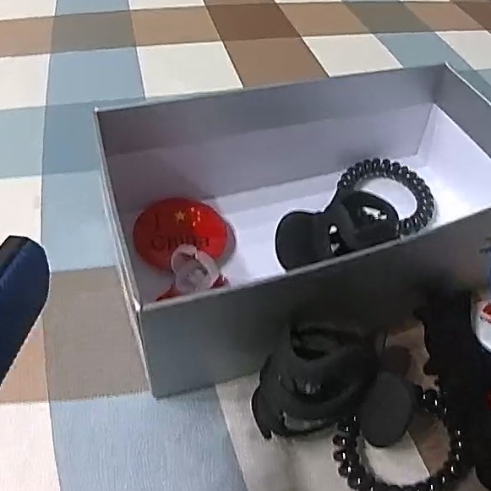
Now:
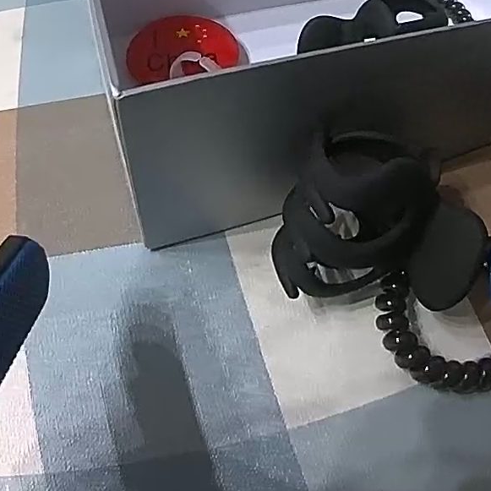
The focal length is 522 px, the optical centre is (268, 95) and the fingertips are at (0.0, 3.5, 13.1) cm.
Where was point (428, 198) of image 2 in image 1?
[372, 369]
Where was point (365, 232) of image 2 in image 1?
[322, 394]
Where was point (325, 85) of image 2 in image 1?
[293, 294]
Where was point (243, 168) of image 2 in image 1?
[229, 347]
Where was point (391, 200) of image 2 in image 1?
[343, 374]
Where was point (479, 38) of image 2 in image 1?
[422, 245]
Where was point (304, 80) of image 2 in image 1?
[277, 291]
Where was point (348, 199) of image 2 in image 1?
[309, 375]
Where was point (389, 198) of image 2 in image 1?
[341, 372]
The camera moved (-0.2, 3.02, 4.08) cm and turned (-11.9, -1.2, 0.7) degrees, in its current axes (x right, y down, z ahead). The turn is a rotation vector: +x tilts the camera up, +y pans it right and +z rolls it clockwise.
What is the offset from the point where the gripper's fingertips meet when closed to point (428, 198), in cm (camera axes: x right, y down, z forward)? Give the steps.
Match in image 1: (372, 369)
Lens distortion: too large to triangulate
Estimated depth ≈ 12.3 cm
Right of the camera ≈ 4.0 cm
Down from the camera ≈ 2.5 cm
Offset = (right, down, depth) - fingertips = (4.0, 2.5, 12.3) - (0.0, 3.5, 13.1) = (4.0, -1.0, -0.8) cm
Between the fingers? maybe
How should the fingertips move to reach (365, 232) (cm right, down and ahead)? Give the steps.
Match in image 1: (322, 394)
Lens distortion: too large to triangulate
Estimated depth ≈ 11.9 cm
Right of the camera = (x - centre x) * depth / focal length = (365 - 268) * 11.9 / 522 = 2.2 cm
Down from the camera = (y - centre y) * depth / focal length = (232 - 95) * 11.9 / 522 = 3.1 cm
Offset = (right, down, depth) - fingertips = (2.2, 3.1, 11.9) - (0.0, 3.5, 13.1) = (2.2, -0.4, -1.2) cm
Between the fingers? maybe
